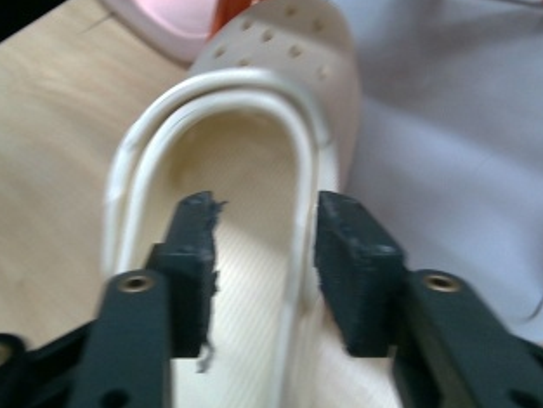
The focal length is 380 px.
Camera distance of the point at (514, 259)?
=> 0.196 meters.
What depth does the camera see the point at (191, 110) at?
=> 0.163 meters.
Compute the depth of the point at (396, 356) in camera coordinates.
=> 0.079 meters.
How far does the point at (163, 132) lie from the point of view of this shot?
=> 0.161 meters.
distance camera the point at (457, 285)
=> 0.074 meters.
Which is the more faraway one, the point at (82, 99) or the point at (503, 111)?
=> The point at (82, 99).
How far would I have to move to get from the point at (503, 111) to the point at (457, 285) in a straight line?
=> 0.219 meters.
